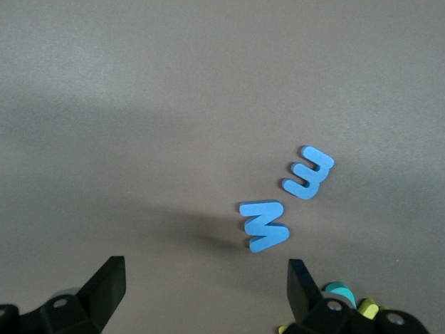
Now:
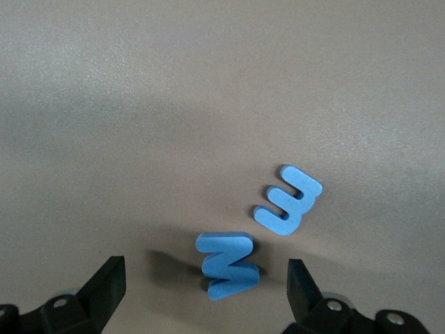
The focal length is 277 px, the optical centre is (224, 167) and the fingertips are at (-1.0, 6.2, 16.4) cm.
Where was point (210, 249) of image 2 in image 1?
[251, 213]
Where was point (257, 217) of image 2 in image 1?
[285, 187]
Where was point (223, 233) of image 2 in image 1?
[260, 201]
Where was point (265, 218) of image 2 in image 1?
[292, 187]
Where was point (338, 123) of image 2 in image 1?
[343, 111]
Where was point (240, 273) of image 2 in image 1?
[274, 230]
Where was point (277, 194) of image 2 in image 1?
[300, 168]
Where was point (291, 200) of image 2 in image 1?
[311, 172]
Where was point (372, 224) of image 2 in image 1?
[373, 188]
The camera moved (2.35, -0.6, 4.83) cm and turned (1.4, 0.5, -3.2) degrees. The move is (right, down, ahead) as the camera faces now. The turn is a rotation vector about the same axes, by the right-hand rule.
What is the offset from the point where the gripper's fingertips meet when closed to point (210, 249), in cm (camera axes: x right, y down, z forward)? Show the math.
Match in image 1: (251, 213)
Lens distortion: small
With the camera's turn undone = (251, 213) rotated by (-1.4, -0.5, 3.2) degrees = (246, 221)
Shift in x = 246 - 210 = 36 px
Pixels from centre = 246 - 224 = 22 px
Depth = (focal length * move right - pixels from centre * move ahead) / shift = (277 * 2.35 - 22 * 4.83) / 36 = (650.95 - 106.26) / 36 = 544.69 / 36 = 15.1 cm
Right of the camera = (x - centre x) * depth / focal length = (210 - 224) * 15.1 / 277 = -0.8 cm
Down from the camera = (y - centre y) * depth / focal length = (249 - 167) * 15.1 / 277 = 4.5 cm
From the fingertips = (right, down, depth) - fingertips = (-0.8, 4.5, 15.1) - (-1.0, 6.2, 16.4) = (0.2, -1.7, -1.3) cm
Between the fingers? no
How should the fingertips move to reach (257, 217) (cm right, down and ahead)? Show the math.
Match in image 1: (285, 187)
Lens distortion: small
With the camera's turn undone = (285, 187) rotated by (-1.4, -0.5, 3.2) degrees = (281, 197)
Shift in x = 281 - 257 = 24 px
Pixels from centre = 281 - 224 = 57 px
Depth = (focal length * move right - pixels from centre * move ahead) / shift = (277 * 2.35 - 57 * 4.83) / 24 = (650.95 - 275.31) / 24 = 375.64 / 24 = 15.7 cm
Right of the camera = (x - centre x) * depth / focal length = (257 - 224) * 15.7 / 277 = 1.9 cm
Down from the camera = (y - centre y) * depth / focal length = (217 - 167) * 15.7 / 277 = 2.8 cm
From the fingertips = (right, down, depth) - fingertips = (1.9, 2.8, 15.7) - (-1.0, 6.2, 16.4) = (2.9, -3.4, -0.7) cm
Between the fingers? no
